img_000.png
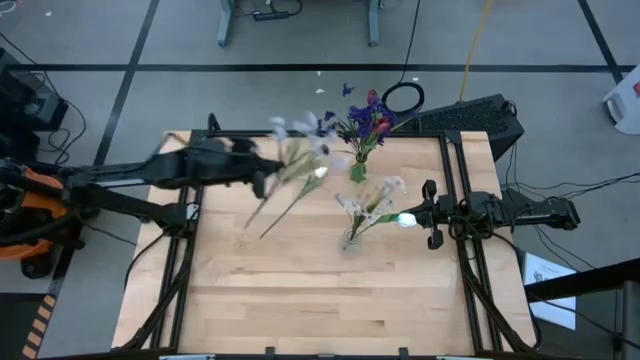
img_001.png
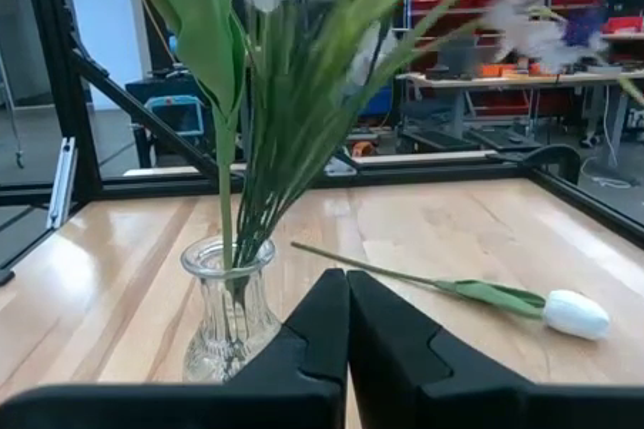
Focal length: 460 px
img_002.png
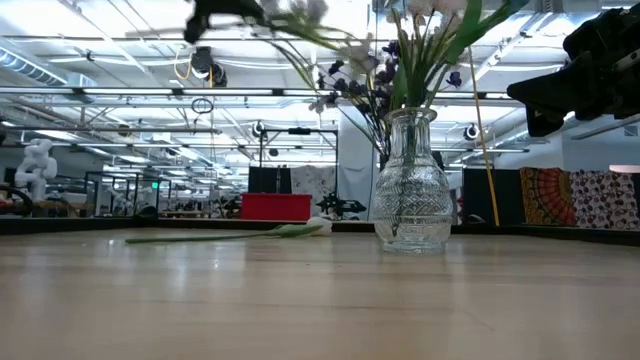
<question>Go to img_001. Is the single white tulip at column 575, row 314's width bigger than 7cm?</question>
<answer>Nope</answer>
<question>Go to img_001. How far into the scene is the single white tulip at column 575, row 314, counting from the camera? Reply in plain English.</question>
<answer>Somewhere near 36.4cm.</answer>
